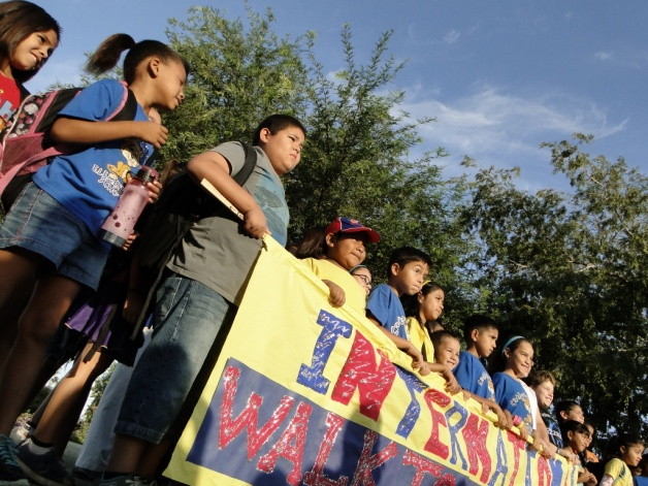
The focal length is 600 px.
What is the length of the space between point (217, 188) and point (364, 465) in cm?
158

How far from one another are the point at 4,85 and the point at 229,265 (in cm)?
124

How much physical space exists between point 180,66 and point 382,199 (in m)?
7.87

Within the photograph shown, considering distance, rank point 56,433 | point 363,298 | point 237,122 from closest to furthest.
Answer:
point 56,433 → point 363,298 → point 237,122

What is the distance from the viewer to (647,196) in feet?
51.1

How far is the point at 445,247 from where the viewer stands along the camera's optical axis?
1080 centimetres

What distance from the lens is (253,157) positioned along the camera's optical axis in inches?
106

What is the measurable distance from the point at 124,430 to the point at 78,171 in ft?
3.30

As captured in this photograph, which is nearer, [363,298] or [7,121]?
[7,121]

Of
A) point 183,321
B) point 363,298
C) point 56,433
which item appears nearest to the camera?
point 183,321

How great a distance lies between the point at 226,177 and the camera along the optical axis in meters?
2.42

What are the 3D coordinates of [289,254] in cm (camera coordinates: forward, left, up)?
(277, 16, -5)

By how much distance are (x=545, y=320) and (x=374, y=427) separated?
10623 mm

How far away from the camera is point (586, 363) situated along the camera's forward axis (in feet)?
38.6

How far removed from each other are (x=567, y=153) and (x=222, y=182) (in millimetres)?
16493

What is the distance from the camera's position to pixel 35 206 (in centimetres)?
223

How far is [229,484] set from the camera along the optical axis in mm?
2312

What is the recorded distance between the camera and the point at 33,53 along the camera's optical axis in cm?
262

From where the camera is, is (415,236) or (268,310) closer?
(268,310)

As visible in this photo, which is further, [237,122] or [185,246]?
[237,122]

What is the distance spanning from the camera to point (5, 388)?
215cm

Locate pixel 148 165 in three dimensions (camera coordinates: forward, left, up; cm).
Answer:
(274, 80, 35)

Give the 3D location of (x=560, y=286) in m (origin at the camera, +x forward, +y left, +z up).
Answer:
(13.58, -5.34, -0.98)
